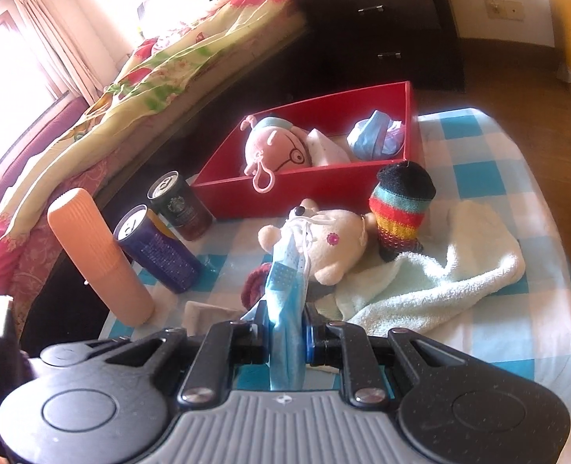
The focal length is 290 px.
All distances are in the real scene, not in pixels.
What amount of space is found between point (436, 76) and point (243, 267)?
93.9cm

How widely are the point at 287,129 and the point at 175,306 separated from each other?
0.250 metres

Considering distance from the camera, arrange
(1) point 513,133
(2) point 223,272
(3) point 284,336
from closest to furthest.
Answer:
(3) point 284,336 < (2) point 223,272 < (1) point 513,133

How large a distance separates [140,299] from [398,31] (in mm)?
1015

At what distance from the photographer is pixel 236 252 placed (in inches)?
13.72

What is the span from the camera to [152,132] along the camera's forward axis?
58.4 cm

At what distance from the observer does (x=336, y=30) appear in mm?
857

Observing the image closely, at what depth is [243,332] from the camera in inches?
3.62

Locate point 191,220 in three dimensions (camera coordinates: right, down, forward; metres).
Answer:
(-0.125, -0.016, 0.376)

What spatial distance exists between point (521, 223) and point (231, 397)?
278 mm

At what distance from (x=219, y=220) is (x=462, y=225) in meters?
0.309

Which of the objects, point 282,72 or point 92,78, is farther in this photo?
point 92,78

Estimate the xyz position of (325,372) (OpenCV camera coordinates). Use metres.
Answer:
(0.032, 0.111, 0.211)

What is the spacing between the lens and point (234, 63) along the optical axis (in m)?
0.706

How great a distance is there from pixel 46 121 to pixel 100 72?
0.725 meters

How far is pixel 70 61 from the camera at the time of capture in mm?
1837

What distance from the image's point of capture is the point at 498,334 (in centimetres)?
16.6

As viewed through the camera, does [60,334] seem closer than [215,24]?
Yes

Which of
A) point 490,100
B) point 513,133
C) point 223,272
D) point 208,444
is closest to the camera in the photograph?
point 208,444

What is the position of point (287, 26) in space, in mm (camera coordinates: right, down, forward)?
(8, -701, 821)

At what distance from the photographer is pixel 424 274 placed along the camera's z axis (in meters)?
0.206

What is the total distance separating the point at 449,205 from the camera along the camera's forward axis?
25.8 centimetres

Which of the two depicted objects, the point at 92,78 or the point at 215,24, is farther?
the point at 92,78
